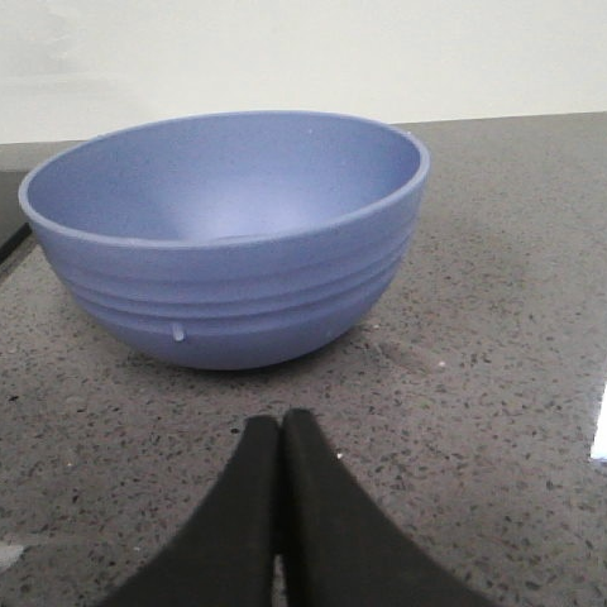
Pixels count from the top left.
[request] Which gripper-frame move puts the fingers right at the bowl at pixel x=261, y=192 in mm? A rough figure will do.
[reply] That's 9 millimetres to the left, 9 millimetres up and 205 millimetres forward.
